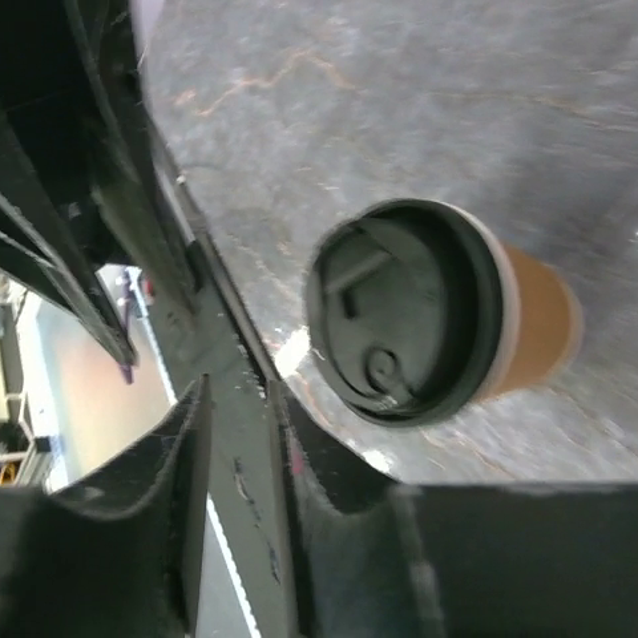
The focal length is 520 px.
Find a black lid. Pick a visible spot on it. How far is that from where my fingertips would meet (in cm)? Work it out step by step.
Where the fingertips would meet: at (239, 393), depth ≈ 14.9 cm
Black lid: at (403, 282), depth ≈ 18.5 cm
Ahead = object depth - fingertip depth = 18.5 - 14.9 = 3.6 cm
Right of the fingertips ≈ 5.8 cm
Down from the fingertips ≈ -3.4 cm
Total distance = sqrt(ahead^2 + right^2 + down^2) = sqrt(3.6^2 + 5.8^2 + (-3.4)^2) = 7.6 cm
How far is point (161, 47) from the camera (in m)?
0.597
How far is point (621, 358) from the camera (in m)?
0.223
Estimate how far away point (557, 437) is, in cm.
24.2
